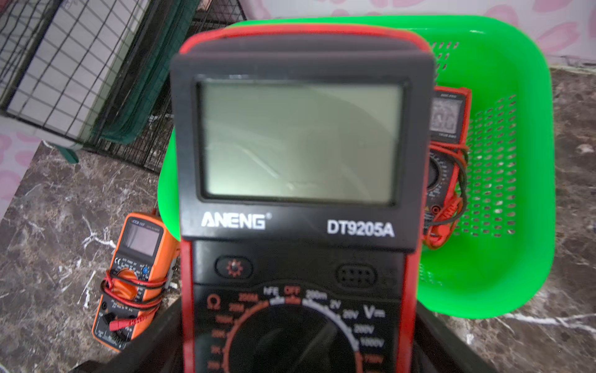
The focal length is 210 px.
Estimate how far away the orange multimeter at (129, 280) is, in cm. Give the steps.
Physical span ≈ 8.5 cm
Opposite edges: (106, 271), (163, 293)
Span in pixels = sqrt((163 - 106)^2 + (293 - 271)^2) = 61 px
Depth = focal length * physical span / span in pixels = 210 * 8.5 / 61 = 29.3 cm
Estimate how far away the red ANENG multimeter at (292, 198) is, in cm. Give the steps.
Physical span ≈ 6.8 cm
Opposite edges: (179, 198), (424, 198)
Span in pixels = 424 - 179 = 245 px
Depth = focal length * physical span / span in pixels = 210 * 6.8 / 245 = 5.8 cm
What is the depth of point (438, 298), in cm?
17.1
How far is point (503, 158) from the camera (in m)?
0.202
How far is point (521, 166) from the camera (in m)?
0.184
